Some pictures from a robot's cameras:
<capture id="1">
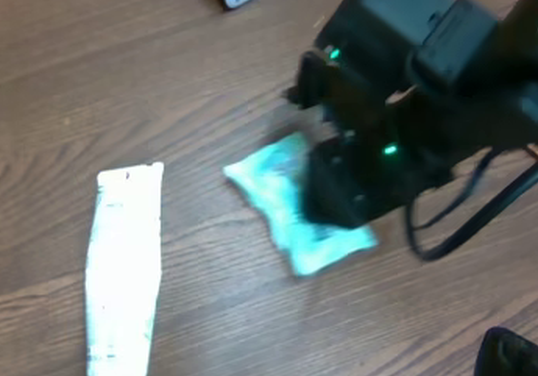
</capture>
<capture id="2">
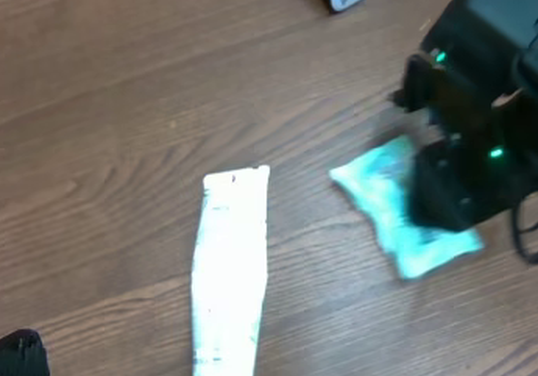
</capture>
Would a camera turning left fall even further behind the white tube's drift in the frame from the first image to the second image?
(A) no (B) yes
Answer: B
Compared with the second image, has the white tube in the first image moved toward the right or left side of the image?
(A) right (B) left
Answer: B
